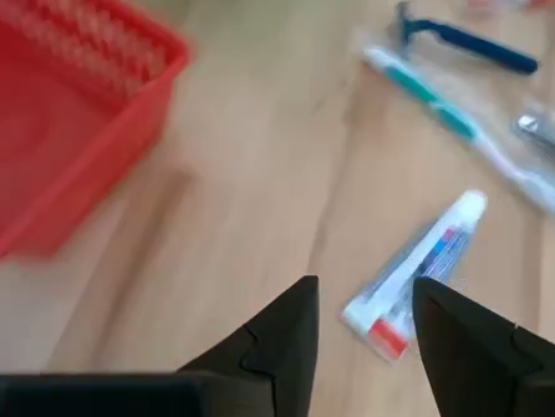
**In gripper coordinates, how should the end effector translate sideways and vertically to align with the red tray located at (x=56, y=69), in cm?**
It's 14.3 centimeters left and 6.2 centimeters up in the gripper's frame.

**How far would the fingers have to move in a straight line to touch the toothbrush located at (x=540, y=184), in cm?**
About 19.5 centimeters straight-line.

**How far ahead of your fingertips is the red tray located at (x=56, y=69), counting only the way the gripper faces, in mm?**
Something like 109 millimeters.

